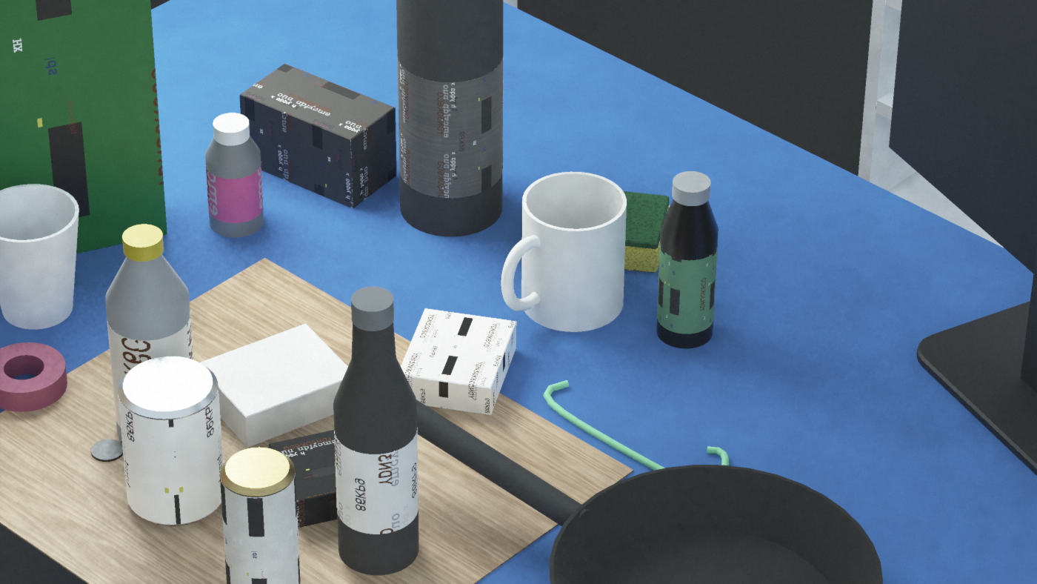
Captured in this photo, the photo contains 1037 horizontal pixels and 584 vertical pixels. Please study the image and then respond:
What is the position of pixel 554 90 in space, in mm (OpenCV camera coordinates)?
(33, -183, 2874)

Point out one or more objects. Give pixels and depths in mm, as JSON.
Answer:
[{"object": "can", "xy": [171, 440], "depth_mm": 2325}]

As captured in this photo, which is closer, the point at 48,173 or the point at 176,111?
the point at 48,173

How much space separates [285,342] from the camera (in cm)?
251.2

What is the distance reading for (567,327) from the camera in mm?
2578

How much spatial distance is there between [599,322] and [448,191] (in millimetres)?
183

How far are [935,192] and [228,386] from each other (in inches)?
62.35

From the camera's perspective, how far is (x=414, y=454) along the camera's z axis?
2293mm

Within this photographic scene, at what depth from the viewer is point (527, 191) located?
8.415 feet

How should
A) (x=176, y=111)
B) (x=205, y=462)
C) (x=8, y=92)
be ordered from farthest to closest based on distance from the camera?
(x=176, y=111), (x=8, y=92), (x=205, y=462)

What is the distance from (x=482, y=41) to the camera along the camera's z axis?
2584 millimetres

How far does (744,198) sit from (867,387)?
0.908 ft

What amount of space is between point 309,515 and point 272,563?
0.133 meters

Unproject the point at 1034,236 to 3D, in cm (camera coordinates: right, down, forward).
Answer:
(40.6, -4.3, 249.2)

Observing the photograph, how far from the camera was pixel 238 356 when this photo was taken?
249.8 cm

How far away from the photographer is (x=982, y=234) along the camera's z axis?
378.5cm

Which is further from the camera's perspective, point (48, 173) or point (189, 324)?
point (48, 173)

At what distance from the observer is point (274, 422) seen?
245.6cm
